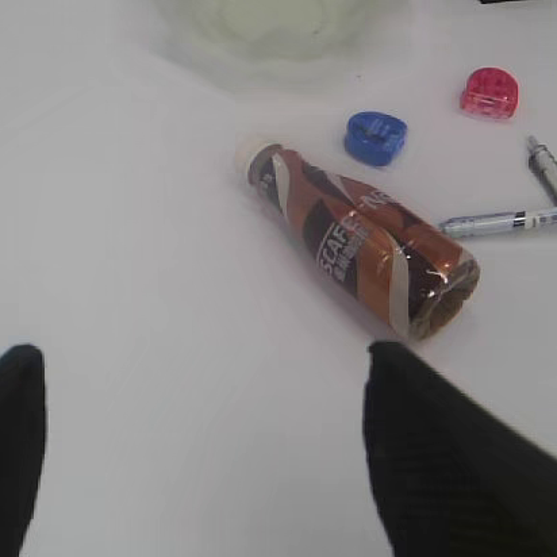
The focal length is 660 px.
To center on the coffee bottle at (360, 235), the arm must translate right.
The coffee bottle at (360, 235) has a depth from the camera of 37 centimetres.
